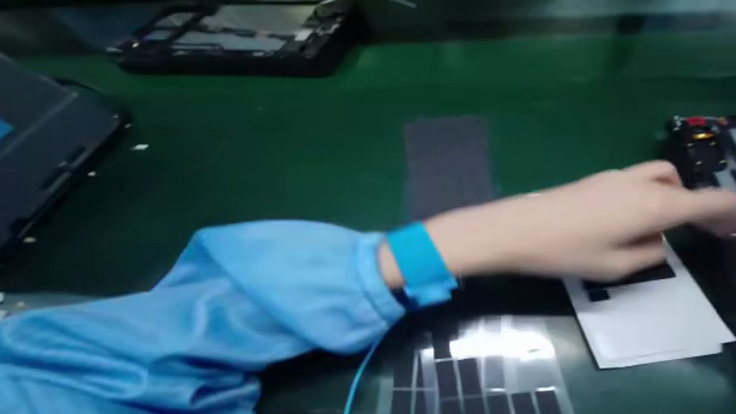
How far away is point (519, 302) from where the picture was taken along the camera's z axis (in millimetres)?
204

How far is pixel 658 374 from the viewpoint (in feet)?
0.505

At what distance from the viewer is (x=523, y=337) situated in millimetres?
191

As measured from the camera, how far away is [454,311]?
0.703ft

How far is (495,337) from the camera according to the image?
0.196 metres

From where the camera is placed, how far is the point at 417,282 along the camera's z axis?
0.161m

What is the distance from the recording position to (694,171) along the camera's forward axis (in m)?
0.213

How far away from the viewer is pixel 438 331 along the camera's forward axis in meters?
0.209

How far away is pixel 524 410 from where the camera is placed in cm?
16.3
